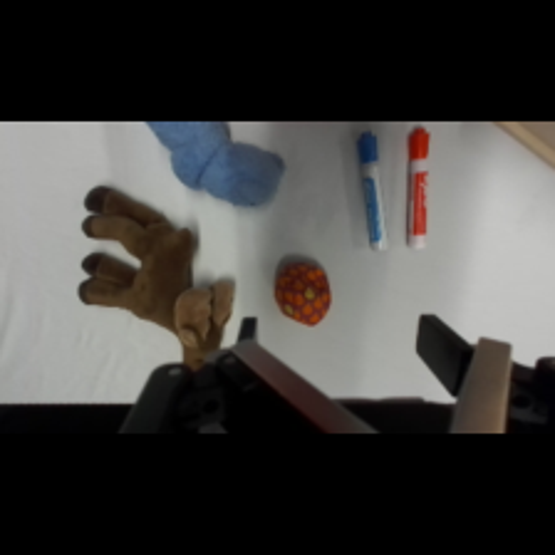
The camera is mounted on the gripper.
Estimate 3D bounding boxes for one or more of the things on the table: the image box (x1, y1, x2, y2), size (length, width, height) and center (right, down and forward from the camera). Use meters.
1. blue plush toy: [146, 121, 285, 206]; [0.118, 0.062, 0.060]; [-0.055, -0.113, 0.294] m
2. blue marker: [359, 131, 387, 250]; [0.118, 0.020, 0.016]; [0.102, -0.089, 0.322] m
3. orange patterned ball: [275, 263, 332, 327]; [0.063, 0.058, 0.050]; [0.029, 0.013, 0.338] m
4. brown plush toy: [79, 186, 233, 369]; [0.191, 0.132, 0.057]; [-0.136, 0.002, 0.334] m

